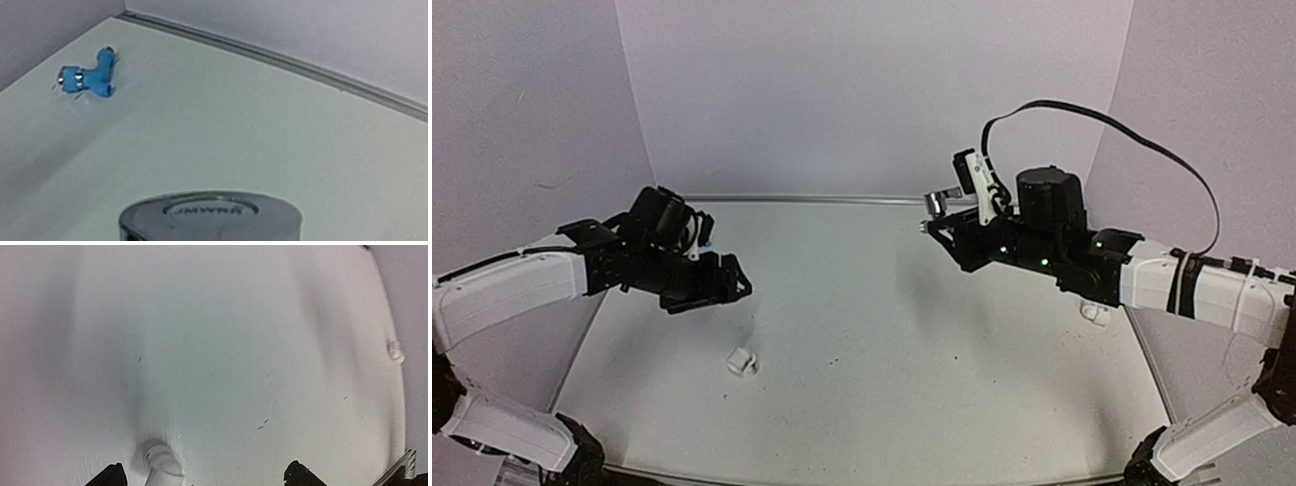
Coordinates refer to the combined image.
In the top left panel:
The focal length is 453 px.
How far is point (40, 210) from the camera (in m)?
0.499
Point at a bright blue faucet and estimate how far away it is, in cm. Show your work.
Location: (90, 79)
Edges: (62, 67), (112, 73)
Size in pixels = √((112 − 62)² + (73 − 67)²) = 50 px
Real size ≈ 7.4 cm
Depth = focal length × real size ÷ size in pixels = 453 × 7.4 ÷ 50 = 67.0 cm
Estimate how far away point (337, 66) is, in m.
0.599
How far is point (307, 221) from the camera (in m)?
0.431
